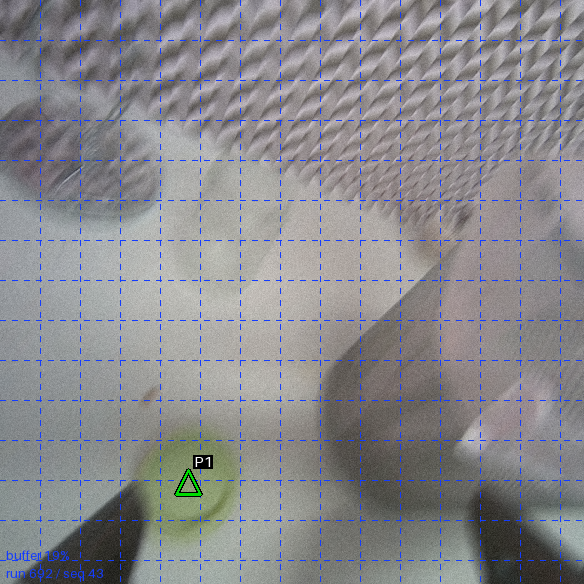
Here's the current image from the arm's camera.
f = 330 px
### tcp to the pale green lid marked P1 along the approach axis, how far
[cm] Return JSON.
{"value_cm": 11.6}

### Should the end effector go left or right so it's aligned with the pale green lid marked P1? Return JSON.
{"value": "left"}

